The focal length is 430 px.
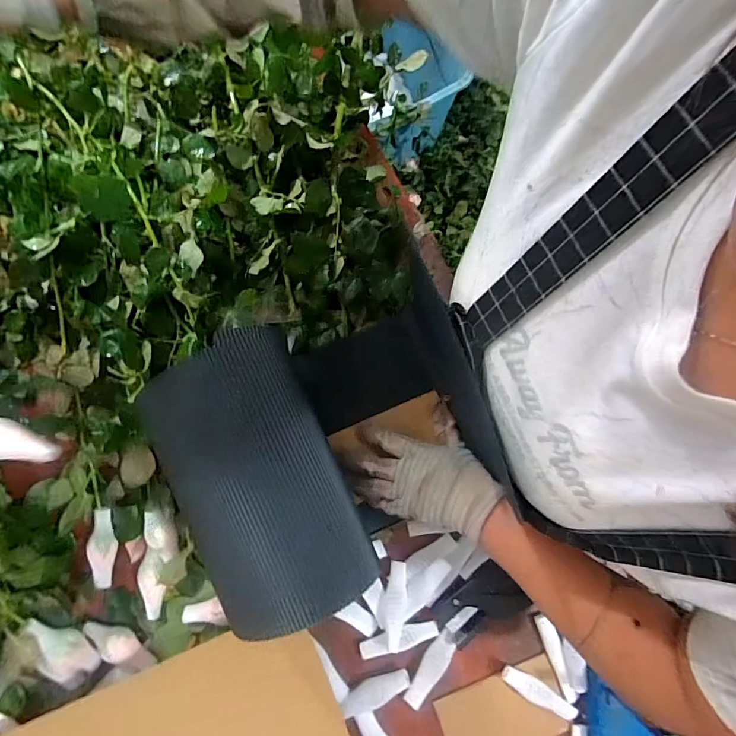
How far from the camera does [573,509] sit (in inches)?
10.83

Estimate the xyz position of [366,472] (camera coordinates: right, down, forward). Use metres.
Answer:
(-0.002, 0.108, 0.437)

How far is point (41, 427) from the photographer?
49.8 centimetres

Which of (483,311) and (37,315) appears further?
(37,315)

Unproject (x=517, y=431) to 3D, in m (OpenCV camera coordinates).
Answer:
(0.102, 0.043, 0.290)

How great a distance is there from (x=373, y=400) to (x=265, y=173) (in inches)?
12.31

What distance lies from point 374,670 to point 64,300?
0.53 meters

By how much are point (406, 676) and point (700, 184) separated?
1.684ft

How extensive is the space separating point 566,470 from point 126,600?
1.631 feet

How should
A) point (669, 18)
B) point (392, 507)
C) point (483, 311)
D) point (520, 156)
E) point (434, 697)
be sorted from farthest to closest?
point (434, 697)
point (392, 507)
point (483, 311)
point (520, 156)
point (669, 18)

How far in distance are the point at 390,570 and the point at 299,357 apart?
0.27 meters

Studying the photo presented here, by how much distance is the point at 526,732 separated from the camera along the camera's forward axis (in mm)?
479

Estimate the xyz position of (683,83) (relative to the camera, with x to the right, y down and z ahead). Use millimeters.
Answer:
(128, -115, 173)

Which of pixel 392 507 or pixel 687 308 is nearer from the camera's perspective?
pixel 687 308

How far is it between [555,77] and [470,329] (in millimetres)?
147

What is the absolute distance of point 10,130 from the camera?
55.3cm

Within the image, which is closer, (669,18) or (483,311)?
(669,18)

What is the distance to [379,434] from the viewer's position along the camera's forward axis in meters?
0.45

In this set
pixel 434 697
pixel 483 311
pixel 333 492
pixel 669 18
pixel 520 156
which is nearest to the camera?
pixel 669 18

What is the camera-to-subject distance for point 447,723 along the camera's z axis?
484 mm

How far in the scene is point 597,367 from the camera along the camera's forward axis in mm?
238

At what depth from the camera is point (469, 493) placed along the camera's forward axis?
0.41 metres

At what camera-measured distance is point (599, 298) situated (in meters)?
0.22
